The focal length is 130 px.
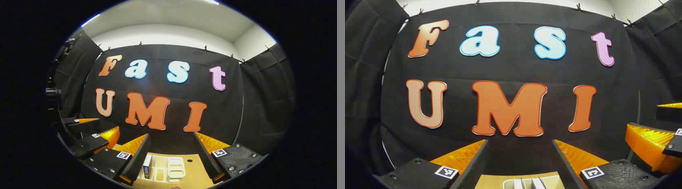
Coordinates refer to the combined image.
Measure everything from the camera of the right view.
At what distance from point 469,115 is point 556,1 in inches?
42.57

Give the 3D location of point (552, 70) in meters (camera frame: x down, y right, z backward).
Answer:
(-0.143, 0.203, -0.653)

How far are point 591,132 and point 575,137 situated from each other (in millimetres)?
114

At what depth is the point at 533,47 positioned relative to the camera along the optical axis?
653mm

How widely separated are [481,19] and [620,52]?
99.5 cm

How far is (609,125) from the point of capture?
0.67 m

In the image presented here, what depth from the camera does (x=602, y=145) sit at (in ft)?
2.21

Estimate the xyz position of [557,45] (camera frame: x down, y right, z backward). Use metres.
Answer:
(-0.313, 0.249, -0.653)

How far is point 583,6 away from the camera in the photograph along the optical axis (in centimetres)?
70.0

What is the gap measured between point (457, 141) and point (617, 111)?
1.04 m

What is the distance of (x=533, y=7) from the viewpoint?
2.135 ft

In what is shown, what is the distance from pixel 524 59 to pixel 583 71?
34.7 cm

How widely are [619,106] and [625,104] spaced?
0.251ft

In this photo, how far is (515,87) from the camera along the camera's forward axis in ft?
2.12

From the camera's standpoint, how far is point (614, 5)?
2.296 ft

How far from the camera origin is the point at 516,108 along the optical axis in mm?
647

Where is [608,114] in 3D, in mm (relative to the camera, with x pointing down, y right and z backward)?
(165, 607, -662)

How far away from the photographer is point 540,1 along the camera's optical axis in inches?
27.42
